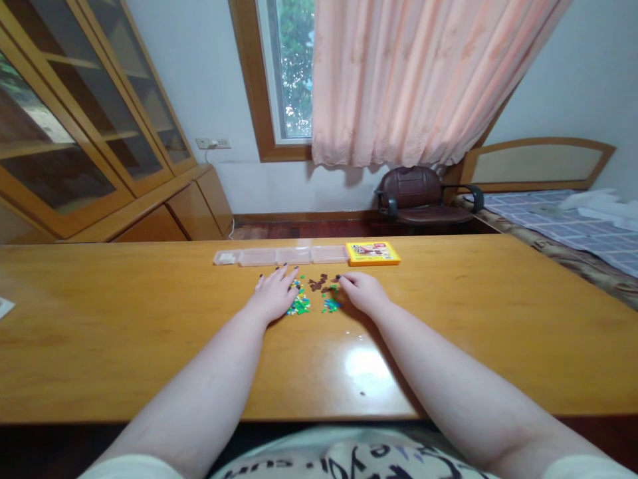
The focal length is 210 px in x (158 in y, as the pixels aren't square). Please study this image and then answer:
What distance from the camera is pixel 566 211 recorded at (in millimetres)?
1391

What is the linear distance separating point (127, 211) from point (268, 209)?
1219mm

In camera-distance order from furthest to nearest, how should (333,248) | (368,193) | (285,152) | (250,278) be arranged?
(368,193)
(285,152)
(333,248)
(250,278)

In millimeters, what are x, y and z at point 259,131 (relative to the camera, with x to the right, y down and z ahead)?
(-411, -986, 1402)

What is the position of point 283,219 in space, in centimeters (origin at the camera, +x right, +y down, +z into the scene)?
(-34.2, -25.8, 196.7)

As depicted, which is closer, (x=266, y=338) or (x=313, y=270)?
(x=266, y=338)

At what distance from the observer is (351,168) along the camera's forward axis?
1.660 meters

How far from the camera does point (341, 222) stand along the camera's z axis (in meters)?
1.880

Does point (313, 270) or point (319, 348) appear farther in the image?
point (313, 270)

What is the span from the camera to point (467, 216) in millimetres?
1486

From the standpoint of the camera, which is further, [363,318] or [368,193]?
[368,193]

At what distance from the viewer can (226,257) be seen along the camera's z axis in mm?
540

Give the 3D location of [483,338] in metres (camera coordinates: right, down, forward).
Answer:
(0.274, 0.220, 0.368)

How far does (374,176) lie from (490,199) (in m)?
0.856

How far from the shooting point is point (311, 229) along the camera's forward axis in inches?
74.87

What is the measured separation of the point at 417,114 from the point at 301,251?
145.7cm

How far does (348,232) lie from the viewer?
182.2 centimetres

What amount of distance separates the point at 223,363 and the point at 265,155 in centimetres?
166.0

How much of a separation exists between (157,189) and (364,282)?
4.002 feet

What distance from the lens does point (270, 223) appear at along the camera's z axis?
1970mm

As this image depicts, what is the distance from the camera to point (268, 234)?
72.98 inches

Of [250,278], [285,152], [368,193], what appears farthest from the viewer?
[368,193]

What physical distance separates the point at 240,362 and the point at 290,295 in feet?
0.516
